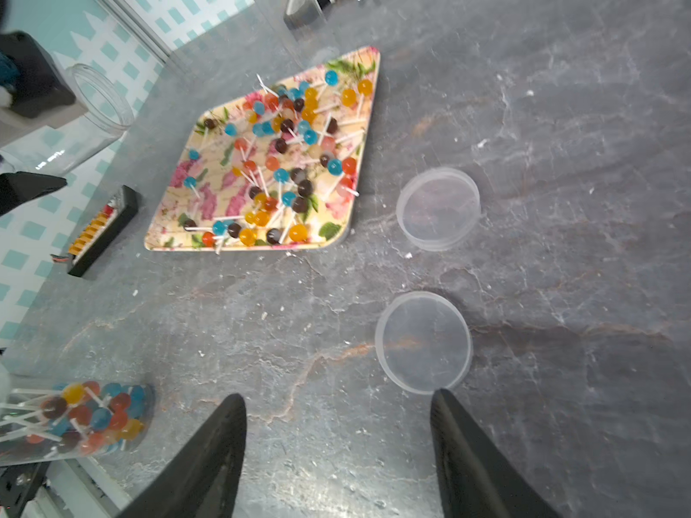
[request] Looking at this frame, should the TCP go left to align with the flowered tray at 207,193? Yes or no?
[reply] Yes
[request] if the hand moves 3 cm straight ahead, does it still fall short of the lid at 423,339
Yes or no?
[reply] Yes
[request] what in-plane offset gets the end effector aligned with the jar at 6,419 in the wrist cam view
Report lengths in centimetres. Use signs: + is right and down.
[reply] -22.2, 9.4
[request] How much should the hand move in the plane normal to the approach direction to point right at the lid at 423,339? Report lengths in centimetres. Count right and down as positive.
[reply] 5.4, 3.7
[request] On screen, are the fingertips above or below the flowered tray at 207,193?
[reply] Below
